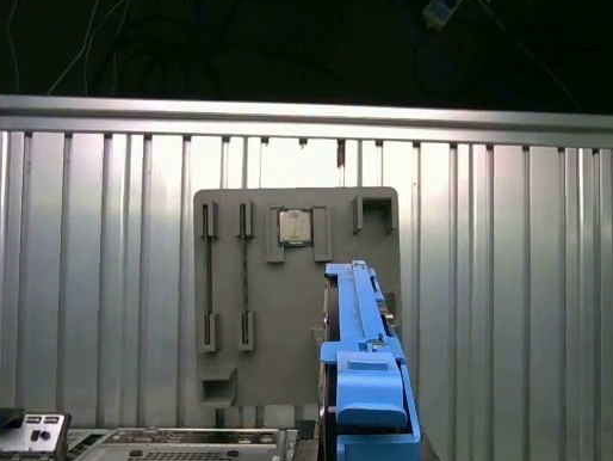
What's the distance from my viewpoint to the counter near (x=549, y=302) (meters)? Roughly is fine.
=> approx. 0.48 meters
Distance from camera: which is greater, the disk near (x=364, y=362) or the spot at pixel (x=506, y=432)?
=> the spot at pixel (x=506, y=432)
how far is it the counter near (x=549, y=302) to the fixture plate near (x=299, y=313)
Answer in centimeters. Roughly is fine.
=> approx. 26 centimeters
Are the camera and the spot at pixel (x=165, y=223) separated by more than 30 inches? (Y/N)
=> N
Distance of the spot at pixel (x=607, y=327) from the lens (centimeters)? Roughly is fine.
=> approx. 48 centimeters
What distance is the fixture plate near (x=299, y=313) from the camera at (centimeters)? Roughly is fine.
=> approx. 47 centimeters
